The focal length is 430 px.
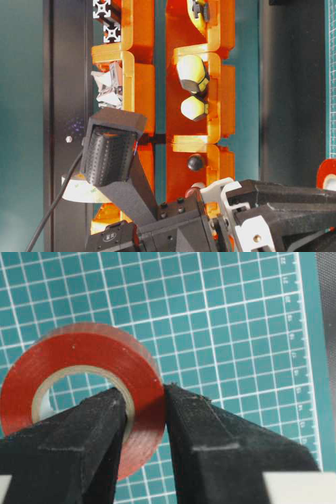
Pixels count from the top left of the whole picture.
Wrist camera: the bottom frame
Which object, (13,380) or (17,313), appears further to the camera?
(17,313)

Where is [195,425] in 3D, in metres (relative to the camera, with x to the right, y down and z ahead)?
(0.006, 0.011, 0.101)

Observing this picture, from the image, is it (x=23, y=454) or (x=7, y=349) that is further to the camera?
(x=7, y=349)

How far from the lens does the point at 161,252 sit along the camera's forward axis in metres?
0.22

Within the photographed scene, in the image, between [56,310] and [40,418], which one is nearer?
[40,418]

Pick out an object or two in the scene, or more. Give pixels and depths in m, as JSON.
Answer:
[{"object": "vinyl tape", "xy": [80, 354], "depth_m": 0.134}, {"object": "green cutting mat", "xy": [215, 296], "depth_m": 0.226}]

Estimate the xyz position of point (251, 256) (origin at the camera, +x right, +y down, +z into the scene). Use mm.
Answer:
(43, -63, 222)

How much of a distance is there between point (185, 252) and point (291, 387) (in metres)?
0.09

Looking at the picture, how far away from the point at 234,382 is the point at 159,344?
1.82 inches

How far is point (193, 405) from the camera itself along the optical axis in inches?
4.91

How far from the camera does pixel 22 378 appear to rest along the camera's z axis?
13.6cm

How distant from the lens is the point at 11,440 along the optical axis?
9.5cm

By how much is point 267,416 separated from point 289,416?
0.48 inches

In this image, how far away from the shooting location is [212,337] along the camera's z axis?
0.23 m

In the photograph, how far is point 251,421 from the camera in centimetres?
24.2

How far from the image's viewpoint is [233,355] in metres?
0.23

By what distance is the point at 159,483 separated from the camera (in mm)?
248

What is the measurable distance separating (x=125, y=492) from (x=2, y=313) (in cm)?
12.0
